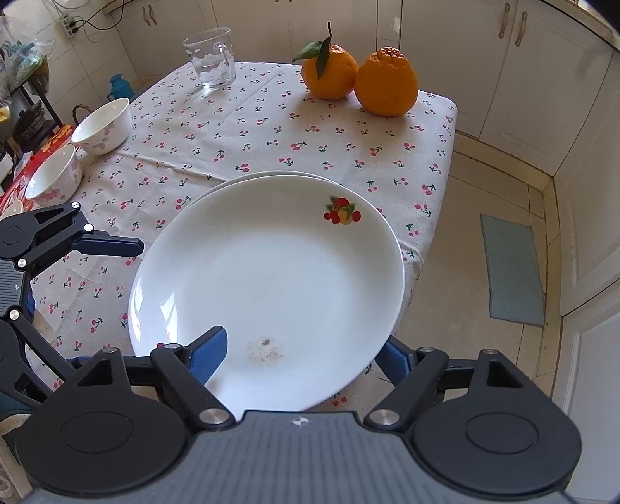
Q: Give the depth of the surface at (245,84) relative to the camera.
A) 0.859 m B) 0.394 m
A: B
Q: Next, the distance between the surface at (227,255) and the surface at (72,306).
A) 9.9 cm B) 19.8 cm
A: B
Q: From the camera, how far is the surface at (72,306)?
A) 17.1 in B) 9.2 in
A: B
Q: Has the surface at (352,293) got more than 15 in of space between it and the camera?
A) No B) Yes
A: A
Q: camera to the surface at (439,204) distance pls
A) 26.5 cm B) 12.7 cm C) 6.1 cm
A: A
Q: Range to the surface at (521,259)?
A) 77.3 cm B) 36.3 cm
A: A
